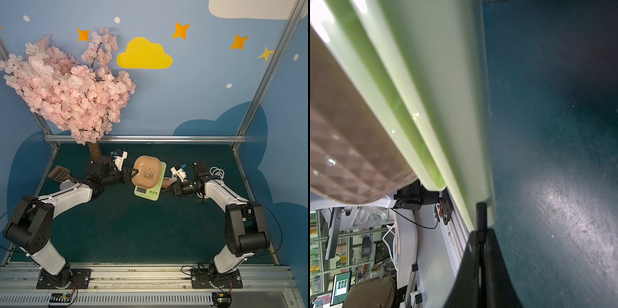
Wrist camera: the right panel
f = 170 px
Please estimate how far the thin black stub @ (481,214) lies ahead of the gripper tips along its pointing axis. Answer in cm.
0.5 centimetres.

